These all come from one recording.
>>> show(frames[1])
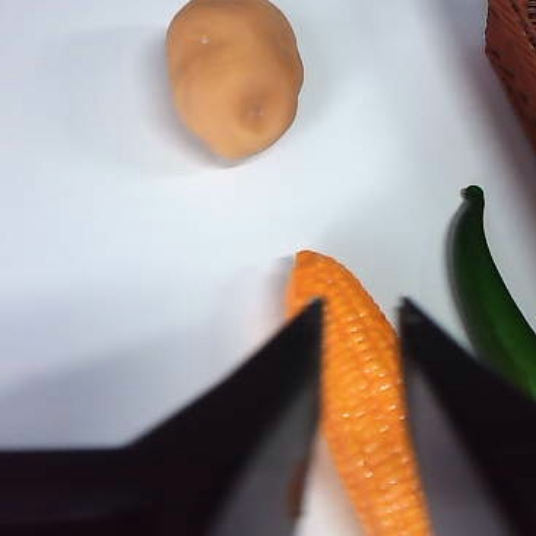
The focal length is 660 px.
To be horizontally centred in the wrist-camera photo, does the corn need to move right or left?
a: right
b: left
b: left
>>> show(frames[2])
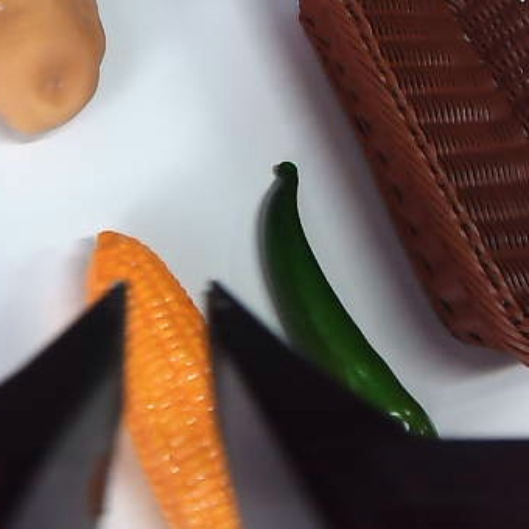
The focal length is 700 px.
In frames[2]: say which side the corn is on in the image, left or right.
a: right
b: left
b: left
